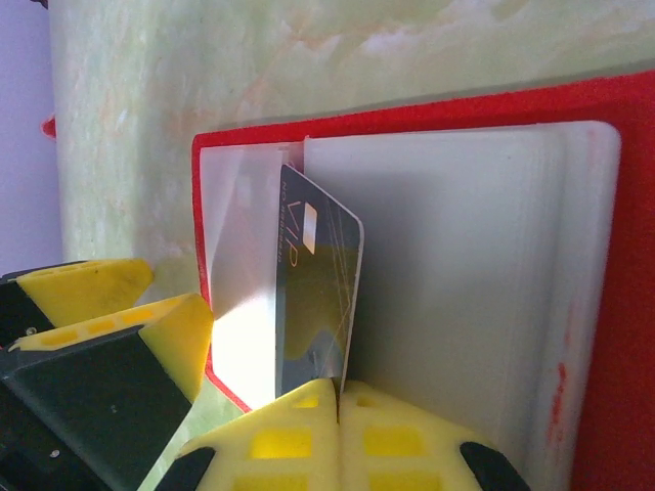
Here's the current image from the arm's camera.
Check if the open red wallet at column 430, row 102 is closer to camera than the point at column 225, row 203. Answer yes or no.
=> Yes
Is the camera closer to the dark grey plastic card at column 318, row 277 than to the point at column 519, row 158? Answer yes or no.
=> No
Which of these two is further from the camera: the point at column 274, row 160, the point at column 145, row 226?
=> The point at column 145, row 226
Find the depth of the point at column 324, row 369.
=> 99 mm
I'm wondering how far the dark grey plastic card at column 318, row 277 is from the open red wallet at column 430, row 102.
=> 48 mm
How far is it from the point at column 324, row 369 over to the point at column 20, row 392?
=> 86 mm
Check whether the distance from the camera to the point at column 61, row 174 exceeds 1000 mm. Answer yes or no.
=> No
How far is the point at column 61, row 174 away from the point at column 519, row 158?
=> 540 mm
